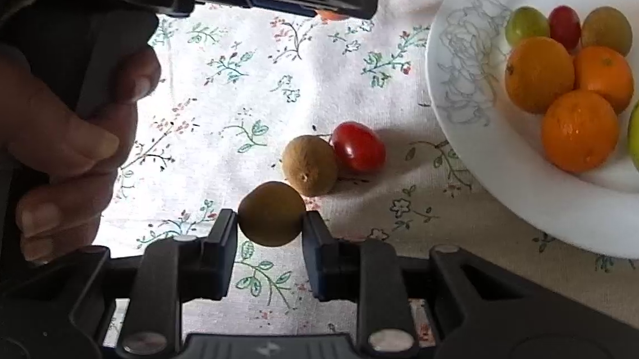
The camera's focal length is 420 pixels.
If you slide a card upward over the picture from the bottom, which of the brown kiwi or the red fruit at [359, 145] disappears sooner?

The brown kiwi

If a printer prints this photo starting from its bottom edge, which of the brown kiwi or the red fruit at [359, 145] gets printed first?

The brown kiwi

